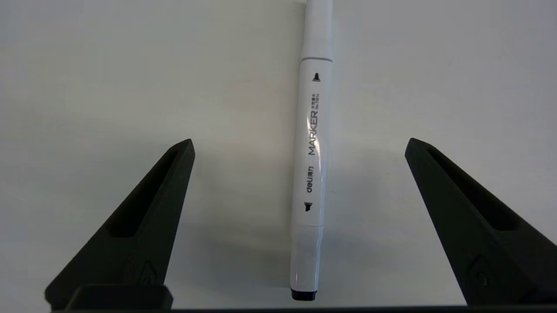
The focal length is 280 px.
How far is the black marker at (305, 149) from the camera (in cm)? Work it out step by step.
Actual size ≈ 1.5 cm
Edges: (294, 149), (325, 150)
Size in the image = √((325 - 294)² + (150 - 149)²) = 31 px
Depth = focal length × actual size / size in the image = 280 × 1.5 / 31 = 13.5 cm
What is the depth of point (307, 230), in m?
0.134
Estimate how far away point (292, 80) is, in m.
0.156
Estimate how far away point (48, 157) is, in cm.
14.9
